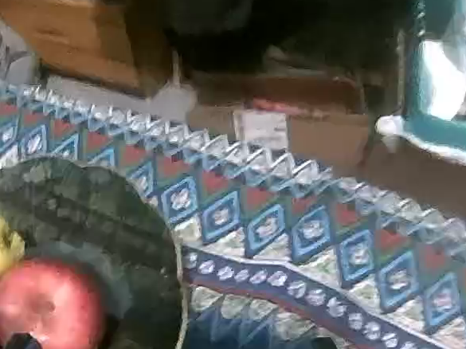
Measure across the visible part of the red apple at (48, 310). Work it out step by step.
Real size ≈ 7.2 cm
Edge pixels: (0, 280), (99, 343)
Size in the image = √((99 − 0)² + (343 − 280)²) = 117 px
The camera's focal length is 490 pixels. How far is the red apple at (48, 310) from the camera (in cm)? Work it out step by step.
Depth = focal length × real size ÷ size in the image = 490 × 7.2 ÷ 117 = 30.2 cm
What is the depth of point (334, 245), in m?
0.307
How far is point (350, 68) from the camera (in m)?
0.721
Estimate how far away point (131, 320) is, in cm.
32.3
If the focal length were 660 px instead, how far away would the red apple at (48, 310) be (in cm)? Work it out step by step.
Depth = focal length × real size ÷ size in the image = 660 × 7.2 ÷ 117 = 40.6 cm
